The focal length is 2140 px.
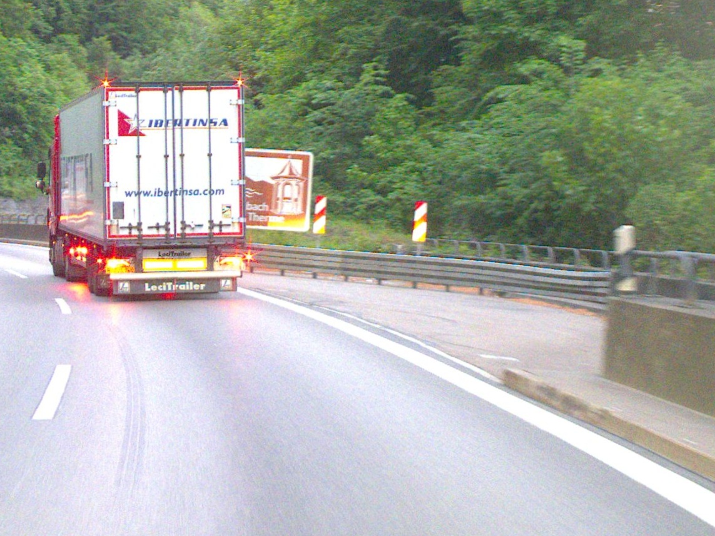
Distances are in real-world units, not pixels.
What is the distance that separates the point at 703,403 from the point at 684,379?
587mm

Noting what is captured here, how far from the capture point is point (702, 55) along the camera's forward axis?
63.3 meters

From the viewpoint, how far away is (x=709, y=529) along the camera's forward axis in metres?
10.5

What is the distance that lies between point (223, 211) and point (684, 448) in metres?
24.5

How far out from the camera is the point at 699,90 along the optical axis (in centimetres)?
6198

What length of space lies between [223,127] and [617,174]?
65.3 ft

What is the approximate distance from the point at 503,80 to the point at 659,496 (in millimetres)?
59611

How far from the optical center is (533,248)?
6119 cm

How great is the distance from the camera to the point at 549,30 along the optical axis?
68.9m

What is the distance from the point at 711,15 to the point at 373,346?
45186 millimetres

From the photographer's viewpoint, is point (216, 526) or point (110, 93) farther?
point (110, 93)

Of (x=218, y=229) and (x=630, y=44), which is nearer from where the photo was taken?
(x=218, y=229)

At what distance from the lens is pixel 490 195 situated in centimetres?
6148

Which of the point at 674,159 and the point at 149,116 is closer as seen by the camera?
the point at 149,116

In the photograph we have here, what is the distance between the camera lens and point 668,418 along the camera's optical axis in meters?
15.2

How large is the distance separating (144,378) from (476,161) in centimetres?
4747

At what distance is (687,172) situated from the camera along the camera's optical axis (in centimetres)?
5500

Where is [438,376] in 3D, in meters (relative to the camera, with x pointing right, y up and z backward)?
(0.77, -1.03, -20.53)

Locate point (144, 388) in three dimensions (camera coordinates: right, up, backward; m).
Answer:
(-1.90, -1.06, -19.04)

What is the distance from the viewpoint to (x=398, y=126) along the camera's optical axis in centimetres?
7507

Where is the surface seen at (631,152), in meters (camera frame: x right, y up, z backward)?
(6.98, 2.93, -54.89)

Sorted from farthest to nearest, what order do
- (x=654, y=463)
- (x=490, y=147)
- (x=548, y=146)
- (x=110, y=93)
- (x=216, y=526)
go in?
(x=490, y=147) → (x=548, y=146) → (x=110, y=93) → (x=654, y=463) → (x=216, y=526)

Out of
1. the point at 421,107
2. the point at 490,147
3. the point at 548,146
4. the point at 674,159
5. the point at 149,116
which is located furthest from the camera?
the point at 421,107
